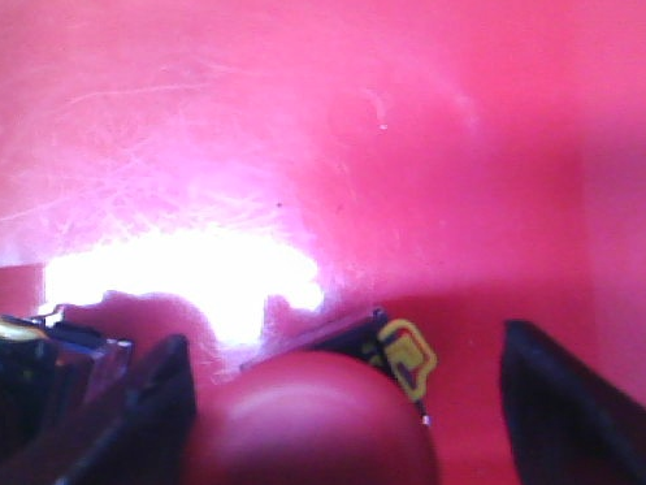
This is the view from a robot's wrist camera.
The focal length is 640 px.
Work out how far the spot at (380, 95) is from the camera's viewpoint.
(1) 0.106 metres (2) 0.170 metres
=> 2
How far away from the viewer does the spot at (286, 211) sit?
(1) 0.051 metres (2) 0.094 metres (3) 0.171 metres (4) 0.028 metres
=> 3
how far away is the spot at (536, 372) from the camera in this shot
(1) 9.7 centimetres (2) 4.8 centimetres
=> 1
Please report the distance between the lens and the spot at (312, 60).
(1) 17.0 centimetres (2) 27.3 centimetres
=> 1
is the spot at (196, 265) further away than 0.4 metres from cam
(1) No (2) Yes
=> 1
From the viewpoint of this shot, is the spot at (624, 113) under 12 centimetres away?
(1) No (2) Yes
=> 1
